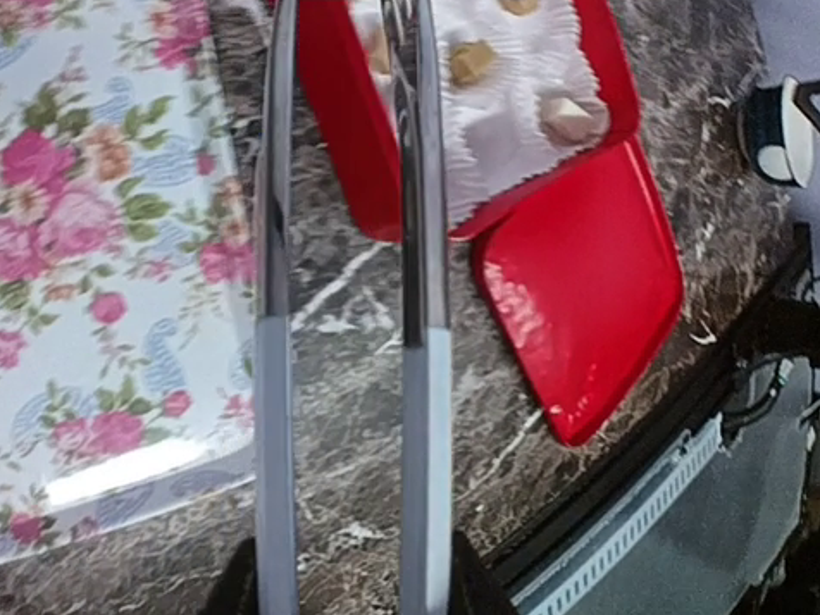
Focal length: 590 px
Query: If the image were flipped top to bottom before planning, on which side, left or right, would the floral tray at 31,385 appear?
(a) left (b) right
Result: a
Query: Of the gripper's left or right sides in the wrist camera view, which one lacks the lid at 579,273?
(a) left (b) right
Result: a
